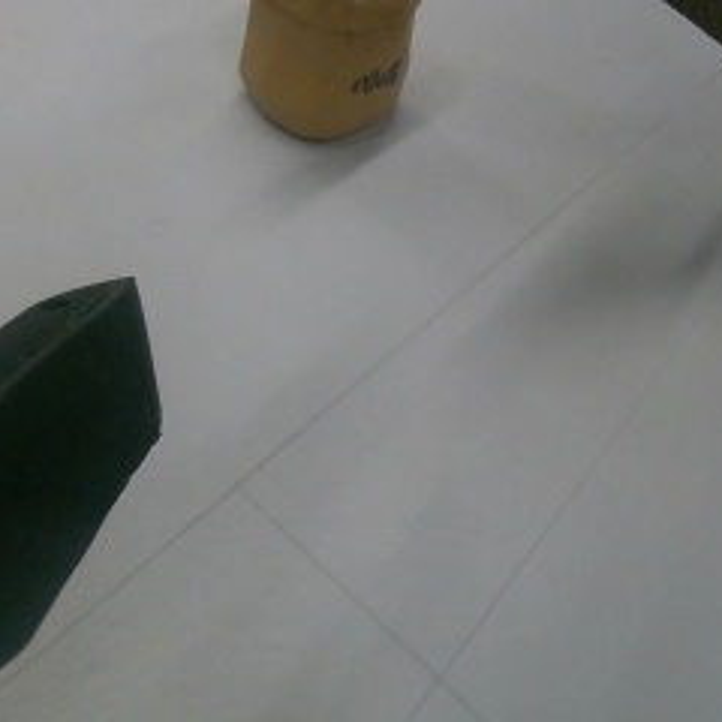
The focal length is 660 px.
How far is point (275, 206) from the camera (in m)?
0.301
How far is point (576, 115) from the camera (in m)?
0.400
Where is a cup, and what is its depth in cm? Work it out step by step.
Position in the image: (329, 58)
Opposite edges: (242, 70), (404, 70)
Size in the image = 404 - 242 = 162 px
Actual size: about 7.9 cm
Distance from the camera = focal length * actual size / size in the image = 660 * 7.9 / 162 = 32.2 cm
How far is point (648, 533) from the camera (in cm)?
25.4
